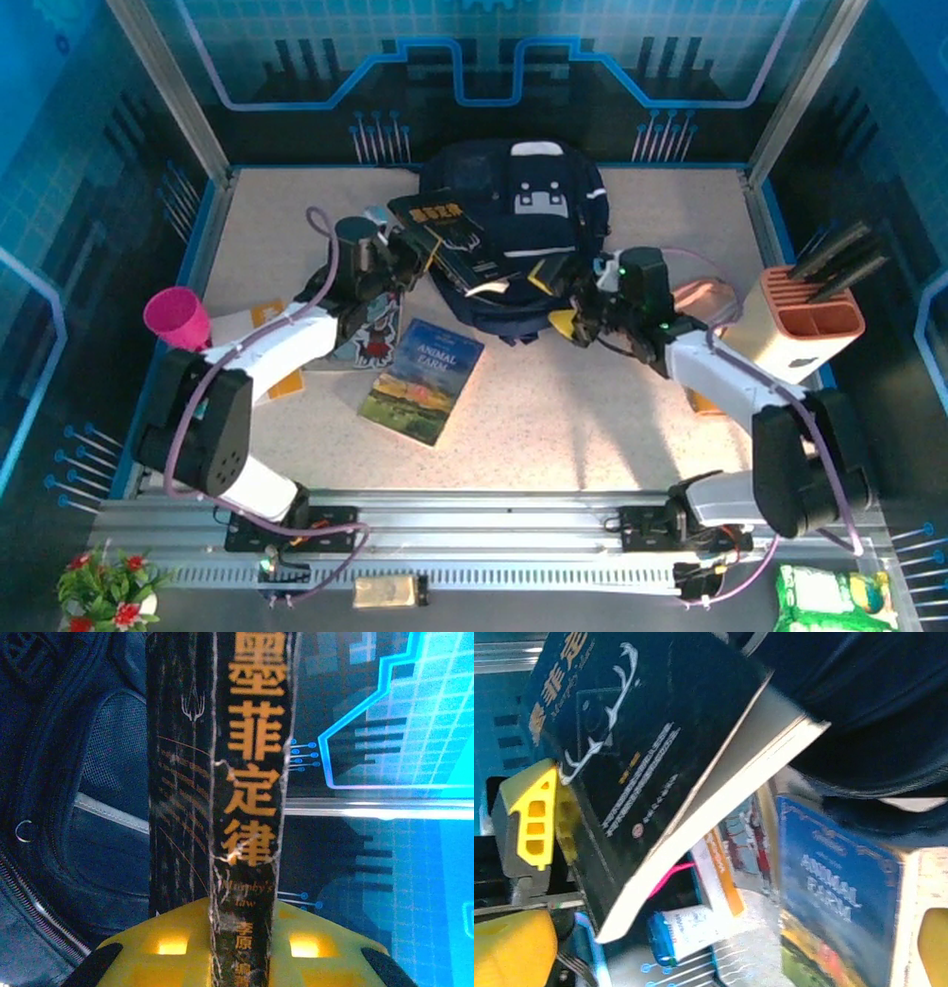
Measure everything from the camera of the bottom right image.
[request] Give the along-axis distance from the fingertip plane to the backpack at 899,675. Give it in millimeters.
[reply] About 98 millimeters along the axis.
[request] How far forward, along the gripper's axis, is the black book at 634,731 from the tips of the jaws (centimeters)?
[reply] 10.1 centimeters forward.
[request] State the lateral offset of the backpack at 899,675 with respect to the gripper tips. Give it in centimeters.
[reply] Looks like 7.2 centimeters right.
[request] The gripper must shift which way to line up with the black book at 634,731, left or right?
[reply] Left for the black book at 634,731.
